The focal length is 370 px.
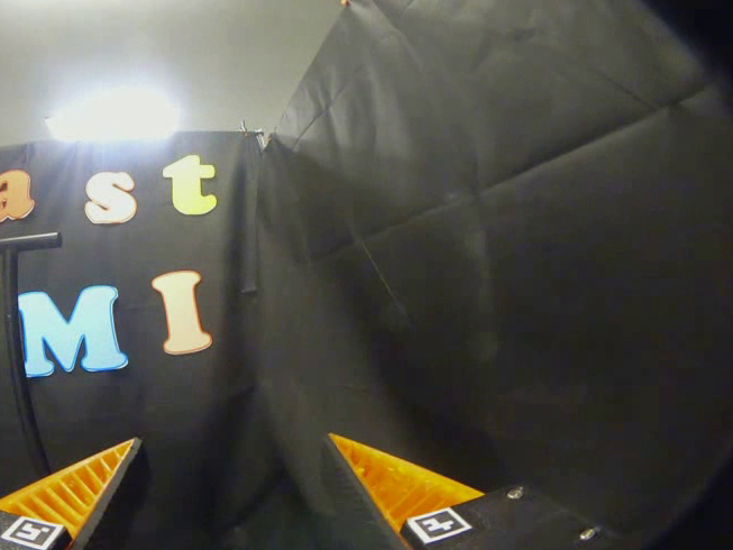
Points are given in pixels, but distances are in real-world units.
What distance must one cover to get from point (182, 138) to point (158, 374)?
3.677 ft

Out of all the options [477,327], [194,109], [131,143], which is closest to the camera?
[477,327]

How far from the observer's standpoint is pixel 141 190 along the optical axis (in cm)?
116.3

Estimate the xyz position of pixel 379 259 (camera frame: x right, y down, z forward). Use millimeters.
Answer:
(28, -34, 724)

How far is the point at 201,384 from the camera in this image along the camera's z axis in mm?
1121

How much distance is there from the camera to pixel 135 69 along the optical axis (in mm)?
1857

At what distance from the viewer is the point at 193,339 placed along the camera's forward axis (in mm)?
1133

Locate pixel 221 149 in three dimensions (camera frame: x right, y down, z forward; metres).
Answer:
(-0.586, -0.625, 1.376)

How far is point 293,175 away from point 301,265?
32.3cm

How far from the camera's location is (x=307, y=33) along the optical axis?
204.9 centimetres

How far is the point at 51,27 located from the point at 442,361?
272.2 centimetres

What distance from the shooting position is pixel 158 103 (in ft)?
7.968

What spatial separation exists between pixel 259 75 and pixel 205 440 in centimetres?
291.6

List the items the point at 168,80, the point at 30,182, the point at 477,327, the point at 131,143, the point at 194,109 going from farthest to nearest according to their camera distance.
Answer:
the point at 194,109 → the point at 168,80 → the point at 131,143 → the point at 30,182 → the point at 477,327

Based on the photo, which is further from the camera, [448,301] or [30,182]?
[30,182]

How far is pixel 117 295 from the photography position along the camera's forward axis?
102.5 cm

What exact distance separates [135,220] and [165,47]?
1.769 meters

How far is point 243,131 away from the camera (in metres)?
1.459

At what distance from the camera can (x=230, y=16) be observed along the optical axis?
1.661 m

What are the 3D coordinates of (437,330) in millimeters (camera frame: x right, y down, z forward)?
(124, 102, 598)

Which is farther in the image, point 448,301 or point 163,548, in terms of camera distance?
point 163,548

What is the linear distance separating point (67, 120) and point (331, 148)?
9.534 feet

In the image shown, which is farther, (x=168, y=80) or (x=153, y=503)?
(x=168, y=80)
